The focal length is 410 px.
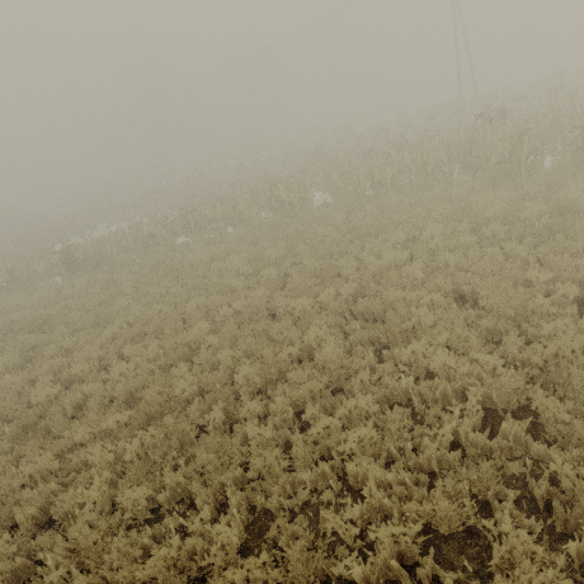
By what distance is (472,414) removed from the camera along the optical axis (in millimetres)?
5314

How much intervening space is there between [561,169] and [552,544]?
509 inches

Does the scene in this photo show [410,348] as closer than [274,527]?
No

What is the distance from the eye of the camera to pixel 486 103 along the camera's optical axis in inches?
1198

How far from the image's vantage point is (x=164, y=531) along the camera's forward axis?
4947 mm

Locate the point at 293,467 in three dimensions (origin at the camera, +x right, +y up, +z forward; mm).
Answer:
(30, -2427, 5539)

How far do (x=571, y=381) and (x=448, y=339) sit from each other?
2.18m

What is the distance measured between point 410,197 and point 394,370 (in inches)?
386

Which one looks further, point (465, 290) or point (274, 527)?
point (465, 290)

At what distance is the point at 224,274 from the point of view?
1300cm

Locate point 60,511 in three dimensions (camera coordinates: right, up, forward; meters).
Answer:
(-3.30, -3.13, 5.72)

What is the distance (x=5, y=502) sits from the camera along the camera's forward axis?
6.13 m

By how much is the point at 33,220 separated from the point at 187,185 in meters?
26.2

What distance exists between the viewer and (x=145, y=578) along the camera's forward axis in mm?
4257

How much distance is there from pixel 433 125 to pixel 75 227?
103ft

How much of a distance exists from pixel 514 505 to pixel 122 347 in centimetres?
958

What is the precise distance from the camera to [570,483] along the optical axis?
12.4 ft

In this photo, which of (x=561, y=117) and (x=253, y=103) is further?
(x=253, y=103)

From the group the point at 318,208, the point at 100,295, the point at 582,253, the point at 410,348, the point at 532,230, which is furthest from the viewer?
the point at 318,208

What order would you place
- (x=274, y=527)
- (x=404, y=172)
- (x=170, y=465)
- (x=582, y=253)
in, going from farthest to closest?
(x=404, y=172)
(x=582, y=253)
(x=170, y=465)
(x=274, y=527)

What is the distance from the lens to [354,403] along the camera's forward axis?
5.82 metres
